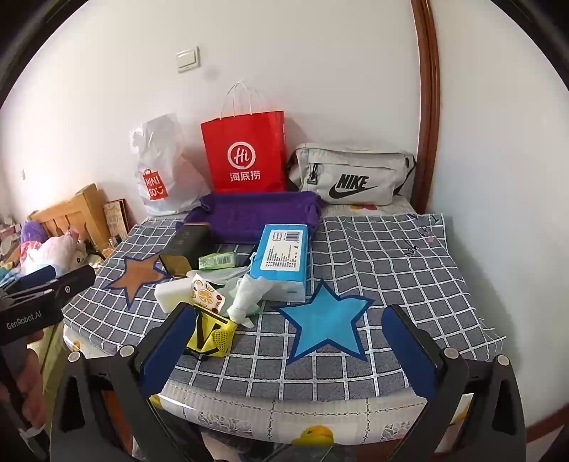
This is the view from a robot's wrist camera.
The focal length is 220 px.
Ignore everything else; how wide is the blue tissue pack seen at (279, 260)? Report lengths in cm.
9.3 cm
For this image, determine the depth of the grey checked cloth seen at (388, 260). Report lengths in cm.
42.1 cm
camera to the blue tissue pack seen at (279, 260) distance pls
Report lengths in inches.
14.4 in
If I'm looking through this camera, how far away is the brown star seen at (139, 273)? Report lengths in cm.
43.2 cm
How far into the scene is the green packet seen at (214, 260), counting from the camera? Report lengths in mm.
403 mm
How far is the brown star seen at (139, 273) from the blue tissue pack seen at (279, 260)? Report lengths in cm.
35.2 cm
